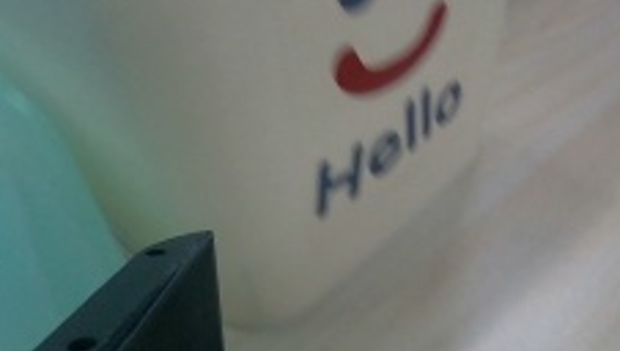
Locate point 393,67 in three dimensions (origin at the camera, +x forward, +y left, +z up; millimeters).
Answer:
(179, -25, 32)

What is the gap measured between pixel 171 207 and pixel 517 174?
148 mm

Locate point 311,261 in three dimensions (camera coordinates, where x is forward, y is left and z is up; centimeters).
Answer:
(19.6, -0.1, -2.9)

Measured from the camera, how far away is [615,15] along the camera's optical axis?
334 mm

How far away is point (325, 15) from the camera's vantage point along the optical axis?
5.78 inches

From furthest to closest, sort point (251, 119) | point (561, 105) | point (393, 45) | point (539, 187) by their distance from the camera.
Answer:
point (561, 105) > point (539, 187) > point (393, 45) > point (251, 119)

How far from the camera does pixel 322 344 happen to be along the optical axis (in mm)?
198

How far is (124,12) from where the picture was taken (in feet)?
0.412

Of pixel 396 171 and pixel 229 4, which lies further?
pixel 396 171

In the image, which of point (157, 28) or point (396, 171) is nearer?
point (157, 28)

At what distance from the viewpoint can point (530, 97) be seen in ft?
0.934

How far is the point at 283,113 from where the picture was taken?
153mm

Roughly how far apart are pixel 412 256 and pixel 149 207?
9.8 centimetres

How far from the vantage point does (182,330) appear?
85mm

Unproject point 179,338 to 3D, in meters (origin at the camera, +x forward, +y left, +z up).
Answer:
(0.085, 0.018, -0.023)

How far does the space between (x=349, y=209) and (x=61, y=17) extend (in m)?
0.100

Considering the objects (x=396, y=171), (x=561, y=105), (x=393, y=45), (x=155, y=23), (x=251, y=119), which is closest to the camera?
(x=155, y=23)

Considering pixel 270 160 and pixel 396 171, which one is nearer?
pixel 270 160

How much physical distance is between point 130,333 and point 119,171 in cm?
10.1

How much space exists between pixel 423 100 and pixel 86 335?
15.1 centimetres

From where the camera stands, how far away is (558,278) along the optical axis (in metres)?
0.206

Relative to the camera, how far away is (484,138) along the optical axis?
0.266 metres
